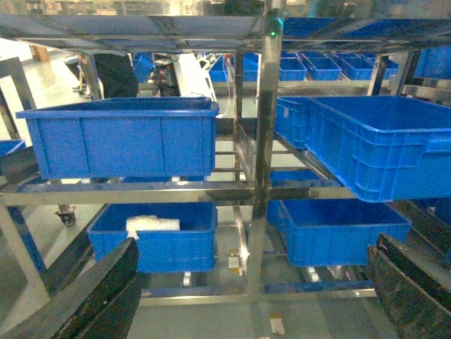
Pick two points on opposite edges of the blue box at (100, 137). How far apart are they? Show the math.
Real span ≈ 45.1 cm
Opposite edges: (31, 139), (214, 136)
Span in the image = √((214 - 31)² + (139 - 136)²) = 183 px
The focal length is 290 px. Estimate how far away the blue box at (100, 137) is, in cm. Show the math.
Depth = focal length · real span / span in the image = 290 · 45.1 / 183 = 71.5 cm
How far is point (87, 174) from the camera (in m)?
0.735
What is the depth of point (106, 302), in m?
0.078
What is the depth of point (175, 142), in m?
0.713
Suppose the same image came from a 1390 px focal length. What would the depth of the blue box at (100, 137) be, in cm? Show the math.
Depth = focal length · real span / span in the image = 1390 · 45.1 / 183 = 342.6 cm
